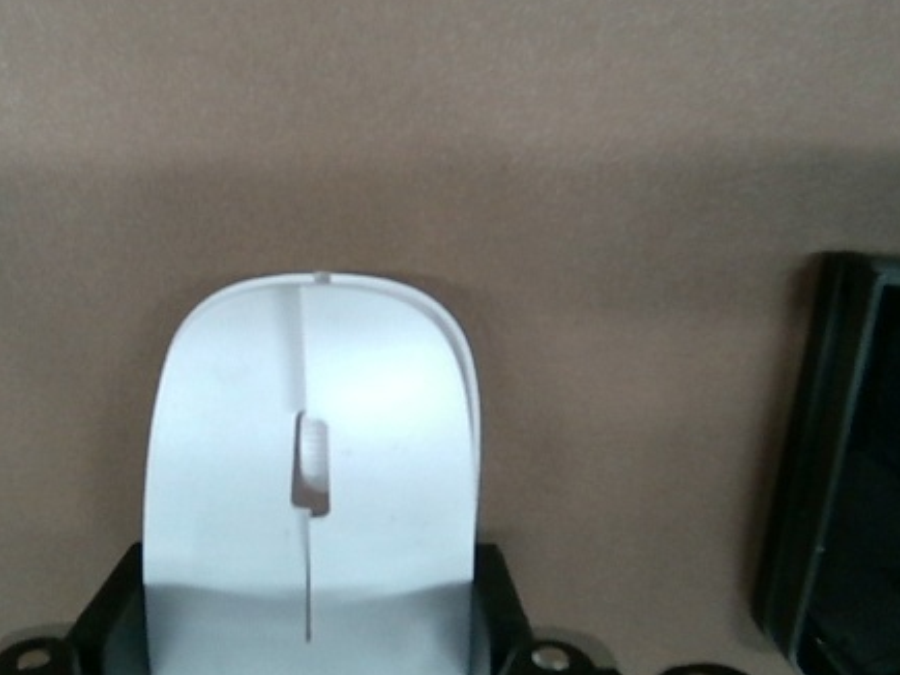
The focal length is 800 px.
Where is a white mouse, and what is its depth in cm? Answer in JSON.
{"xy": [309, 524], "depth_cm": 14.0}
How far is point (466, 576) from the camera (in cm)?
14.3
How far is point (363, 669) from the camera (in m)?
0.144
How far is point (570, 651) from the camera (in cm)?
11.9
